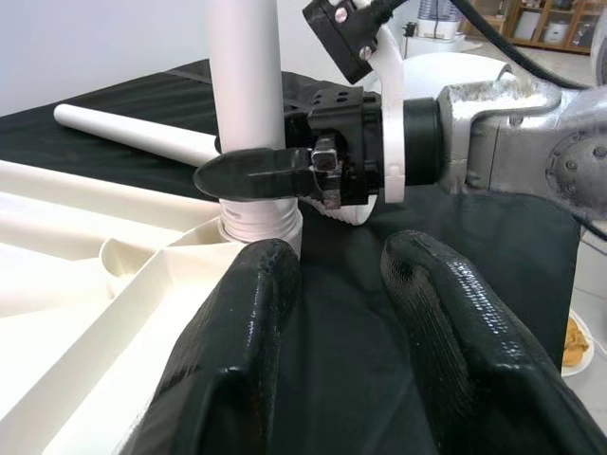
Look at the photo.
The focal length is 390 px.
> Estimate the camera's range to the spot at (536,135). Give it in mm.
The camera is 179 millimeters from the spot at (536,135).
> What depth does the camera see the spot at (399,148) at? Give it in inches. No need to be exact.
I'd estimate 8 inches.
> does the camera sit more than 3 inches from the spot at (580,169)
Yes
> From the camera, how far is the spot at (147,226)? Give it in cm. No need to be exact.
27 centimeters, roughly.
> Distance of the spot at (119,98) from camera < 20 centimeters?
No
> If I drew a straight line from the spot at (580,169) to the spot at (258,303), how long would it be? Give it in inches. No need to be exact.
Roughly 7 inches in a straight line.
